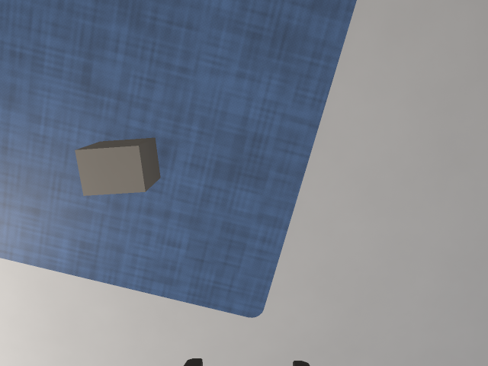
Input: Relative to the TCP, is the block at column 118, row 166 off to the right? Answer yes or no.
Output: No.
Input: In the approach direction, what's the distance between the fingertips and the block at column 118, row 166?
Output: Around 178 mm.
